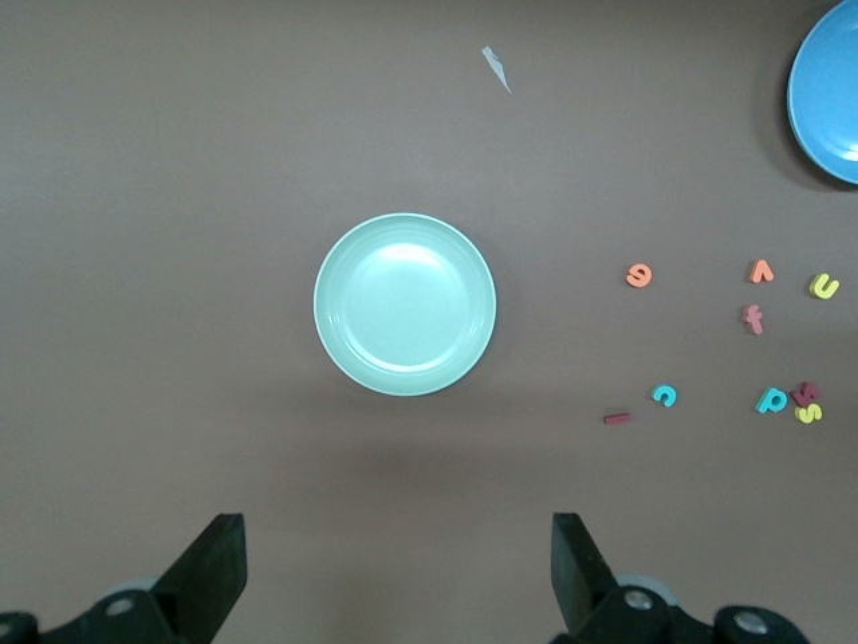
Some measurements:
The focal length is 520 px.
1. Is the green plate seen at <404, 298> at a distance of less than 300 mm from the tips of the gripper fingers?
No.
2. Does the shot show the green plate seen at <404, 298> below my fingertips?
No.
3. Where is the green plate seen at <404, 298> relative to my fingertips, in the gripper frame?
22 mm left, 58 mm up, 420 mm forward.
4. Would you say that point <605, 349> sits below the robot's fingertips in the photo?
No.
